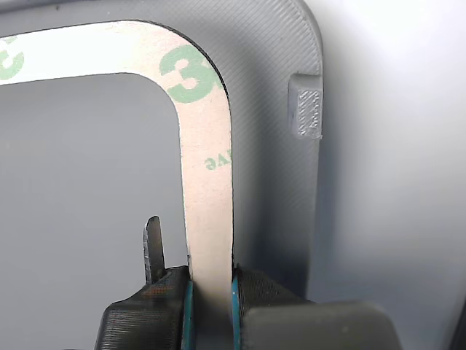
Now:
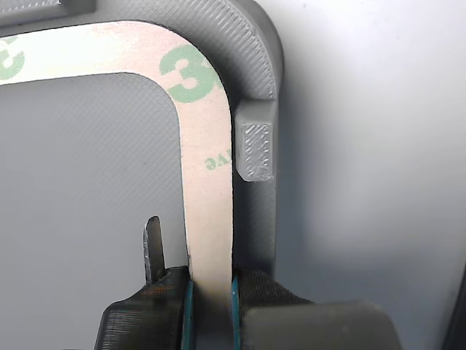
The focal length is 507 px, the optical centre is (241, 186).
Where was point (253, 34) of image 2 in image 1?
[303, 19]
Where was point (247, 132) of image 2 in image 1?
[301, 96]
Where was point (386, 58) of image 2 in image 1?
[412, 51]
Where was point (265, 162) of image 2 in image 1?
[315, 123]
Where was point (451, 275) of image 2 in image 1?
out of view
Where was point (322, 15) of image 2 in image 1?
[357, 10]
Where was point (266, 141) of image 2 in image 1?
[316, 105]
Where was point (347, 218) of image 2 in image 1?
[375, 195]
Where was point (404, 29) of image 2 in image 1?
[428, 26]
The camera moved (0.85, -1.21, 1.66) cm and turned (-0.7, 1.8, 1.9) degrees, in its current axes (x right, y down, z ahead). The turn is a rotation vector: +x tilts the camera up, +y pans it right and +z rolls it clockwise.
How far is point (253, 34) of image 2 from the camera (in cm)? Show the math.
Same point in image 1: (303, 19)
Lens distortion: too large to triangulate
Depth ≈ 11.0 cm
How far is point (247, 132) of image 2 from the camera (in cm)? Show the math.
Same point in image 1: (301, 96)
Lens distortion: small
Without the rotation = (301, 96) rotated by (0.7, -1.8, -1.9) degrees = (282, 88)
Shift in y = 88 - 132 = -44 px
Pixels from centre = 88 - 186 = -98 px
Depth = (focal length · move down - pixels from centre · move ahead) / shift = (507 · (-1.21) - (-98) · 1.66) / (-44) = (-613.47 - (-162.68)) / (-44) = -450.79 / (-44) = 10.2 cm
